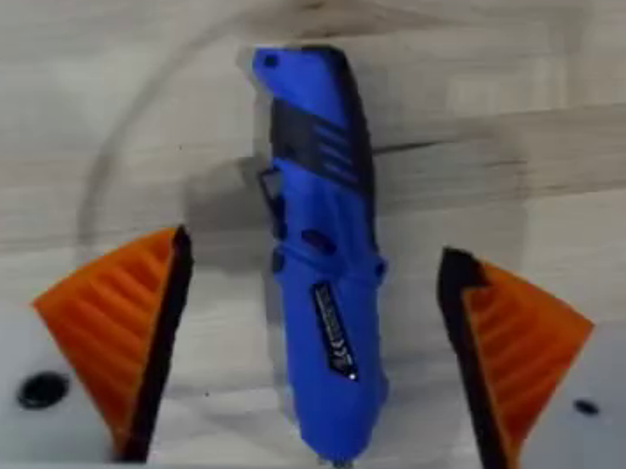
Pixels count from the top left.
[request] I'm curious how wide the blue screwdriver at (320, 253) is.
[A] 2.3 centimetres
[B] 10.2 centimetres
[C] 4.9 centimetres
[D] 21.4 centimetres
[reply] C
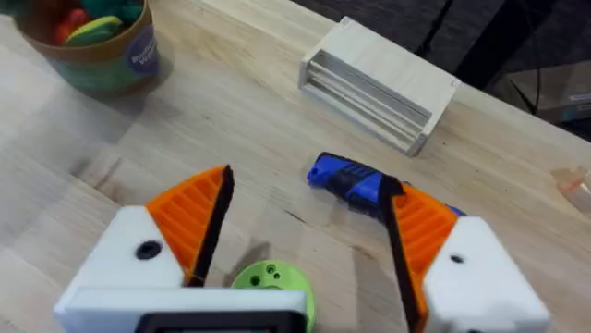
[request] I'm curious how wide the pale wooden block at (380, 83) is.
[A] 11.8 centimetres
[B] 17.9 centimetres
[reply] A
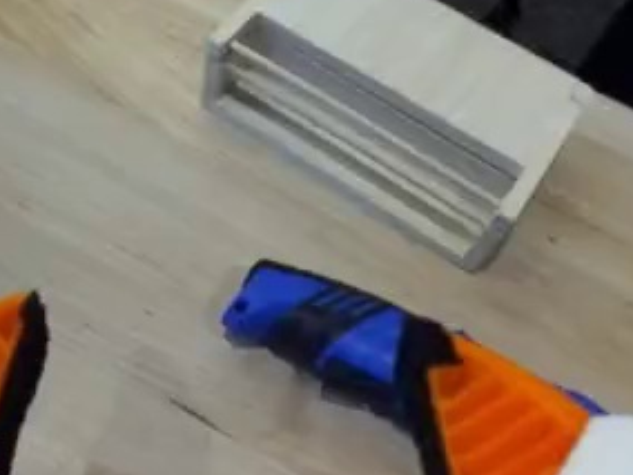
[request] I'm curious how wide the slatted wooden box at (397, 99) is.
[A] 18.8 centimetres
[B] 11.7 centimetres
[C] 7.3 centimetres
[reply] B
